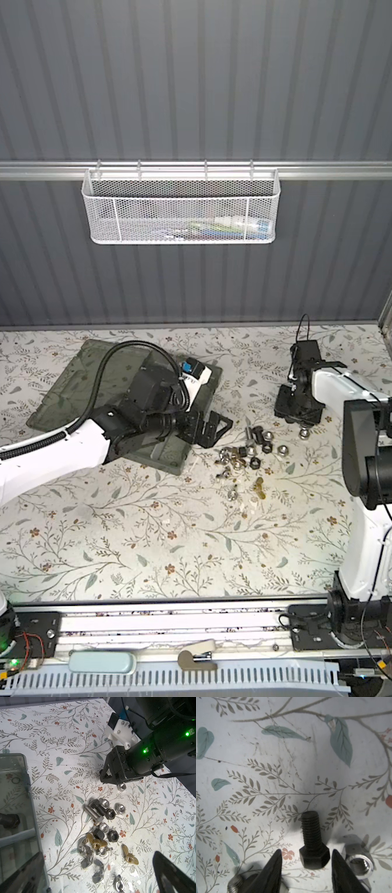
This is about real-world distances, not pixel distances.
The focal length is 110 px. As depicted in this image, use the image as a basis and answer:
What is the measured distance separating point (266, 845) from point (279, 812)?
0.04 meters

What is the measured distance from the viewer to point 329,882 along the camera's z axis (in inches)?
4.43

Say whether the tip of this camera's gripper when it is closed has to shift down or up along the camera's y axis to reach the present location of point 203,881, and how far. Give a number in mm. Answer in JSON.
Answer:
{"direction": "down", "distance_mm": 62}

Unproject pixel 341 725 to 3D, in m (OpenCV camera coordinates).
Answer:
(0.036, -0.050, 0.079)

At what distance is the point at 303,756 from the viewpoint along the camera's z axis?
0.09m

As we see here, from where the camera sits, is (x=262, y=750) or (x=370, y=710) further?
(x=262, y=750)

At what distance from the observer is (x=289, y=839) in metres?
0.12

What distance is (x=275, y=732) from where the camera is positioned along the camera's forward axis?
96 millimetres

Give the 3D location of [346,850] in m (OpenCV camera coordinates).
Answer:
(0.047, 0.046, 0.094)

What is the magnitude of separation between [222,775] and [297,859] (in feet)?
0.36

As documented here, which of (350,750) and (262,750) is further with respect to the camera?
(262,750)

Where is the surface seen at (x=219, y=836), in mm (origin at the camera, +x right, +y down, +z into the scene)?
(-85, 45, 141)

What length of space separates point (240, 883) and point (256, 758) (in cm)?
13.3

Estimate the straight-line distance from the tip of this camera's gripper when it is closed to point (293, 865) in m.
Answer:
0.04

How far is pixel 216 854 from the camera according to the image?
0.15 m

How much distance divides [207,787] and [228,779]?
0.03 meters

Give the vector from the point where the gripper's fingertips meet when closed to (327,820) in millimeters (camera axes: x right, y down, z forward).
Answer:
(21, -27, 4)

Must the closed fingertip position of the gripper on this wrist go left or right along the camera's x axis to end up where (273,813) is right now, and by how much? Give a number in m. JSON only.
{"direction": "left", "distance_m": 0.030}

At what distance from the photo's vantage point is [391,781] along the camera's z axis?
0.08 m

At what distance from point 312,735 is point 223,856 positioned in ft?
0.54

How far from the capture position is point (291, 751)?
0.312 ft

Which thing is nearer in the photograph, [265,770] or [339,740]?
[339,740]

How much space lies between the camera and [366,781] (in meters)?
0.08

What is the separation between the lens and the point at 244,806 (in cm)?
12.2

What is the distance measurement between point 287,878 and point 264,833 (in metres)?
0.05
